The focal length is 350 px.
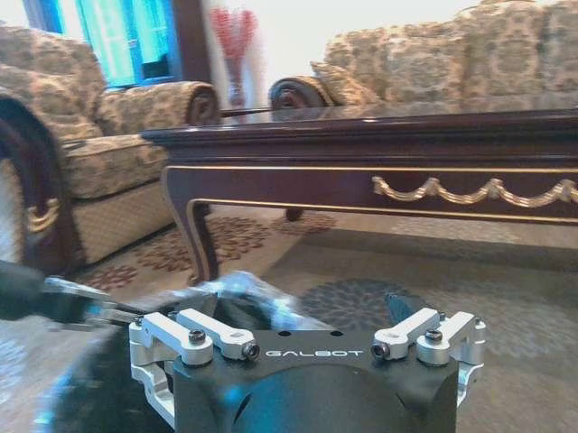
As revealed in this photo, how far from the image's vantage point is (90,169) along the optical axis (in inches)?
47.81

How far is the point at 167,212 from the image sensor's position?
1.631m

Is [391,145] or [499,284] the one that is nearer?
[391,145]

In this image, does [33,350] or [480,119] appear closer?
[480,119]

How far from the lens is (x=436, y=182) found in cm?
71.1

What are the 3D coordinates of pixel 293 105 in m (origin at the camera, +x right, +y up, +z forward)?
(0.048, 0.631, 1.966)

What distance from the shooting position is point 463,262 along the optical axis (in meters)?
1.178

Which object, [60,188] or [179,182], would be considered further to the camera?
[60,188]

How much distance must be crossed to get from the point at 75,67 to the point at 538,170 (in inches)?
80.41

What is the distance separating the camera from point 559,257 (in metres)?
1.149

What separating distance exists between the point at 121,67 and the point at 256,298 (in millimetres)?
3455

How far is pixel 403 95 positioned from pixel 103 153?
1.697 m

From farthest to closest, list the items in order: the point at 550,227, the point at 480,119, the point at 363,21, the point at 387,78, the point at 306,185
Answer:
the point at 363,21
the point at 387,78
the point at 550,227
the point at 306,185
the point at 480,119

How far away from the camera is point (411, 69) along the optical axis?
2.079 m

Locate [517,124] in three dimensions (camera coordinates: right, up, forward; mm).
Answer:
(400, 163, 600)

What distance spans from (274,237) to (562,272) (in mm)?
1001

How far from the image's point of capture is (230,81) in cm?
292.1

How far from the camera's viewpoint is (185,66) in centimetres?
289.9

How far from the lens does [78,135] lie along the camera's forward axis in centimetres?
156.6

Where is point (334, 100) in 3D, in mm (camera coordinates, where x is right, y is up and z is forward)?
(283, 671, 1994)

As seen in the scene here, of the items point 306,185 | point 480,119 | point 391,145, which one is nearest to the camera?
point 480,119

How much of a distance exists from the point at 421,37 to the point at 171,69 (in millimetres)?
1934

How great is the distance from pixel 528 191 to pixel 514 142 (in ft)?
0.322
